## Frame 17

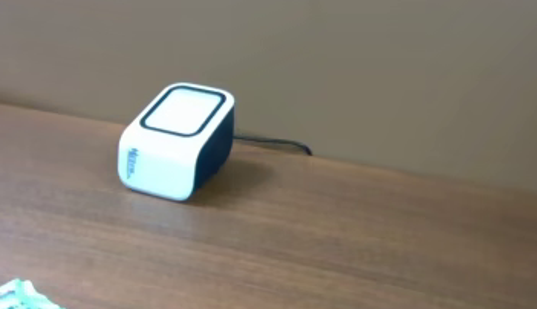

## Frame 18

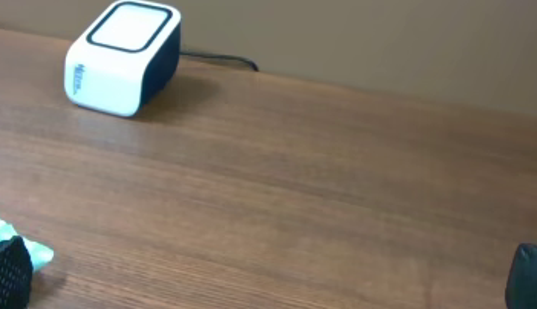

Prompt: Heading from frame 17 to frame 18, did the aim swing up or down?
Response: down

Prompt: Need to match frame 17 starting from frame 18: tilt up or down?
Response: up

